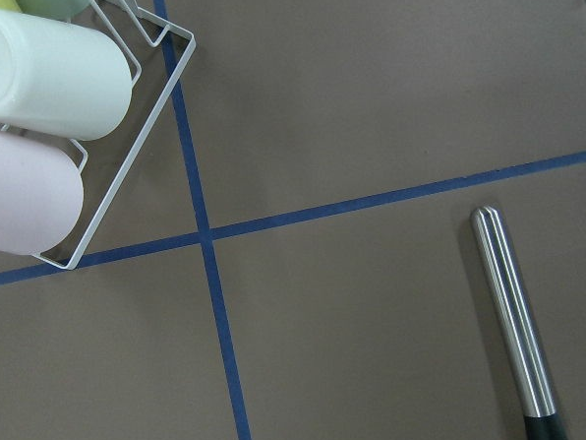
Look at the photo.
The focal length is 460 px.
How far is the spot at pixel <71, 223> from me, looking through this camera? Depth: 0.291 meters.
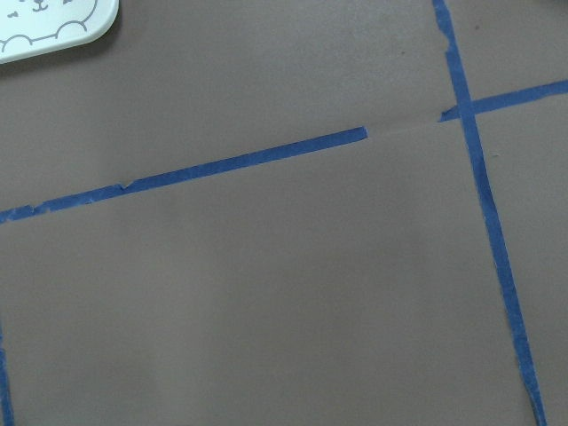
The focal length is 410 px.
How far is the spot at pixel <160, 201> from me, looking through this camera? Depth: 0.323 meters.
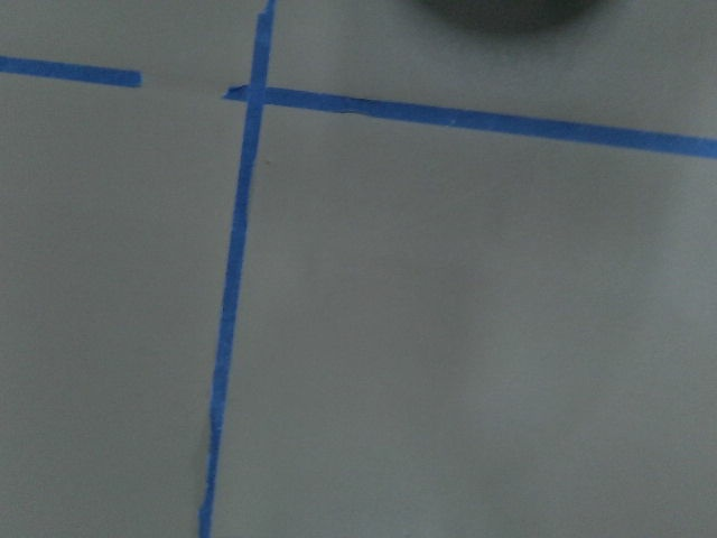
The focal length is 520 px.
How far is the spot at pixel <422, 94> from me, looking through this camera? Depth: 0.286 meters.
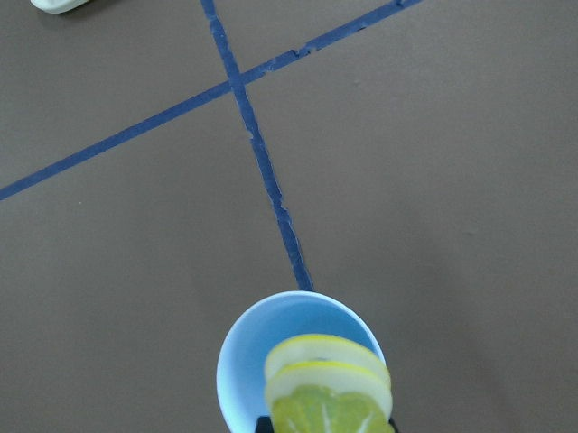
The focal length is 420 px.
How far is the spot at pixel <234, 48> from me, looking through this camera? Depth: 0.319 meters.
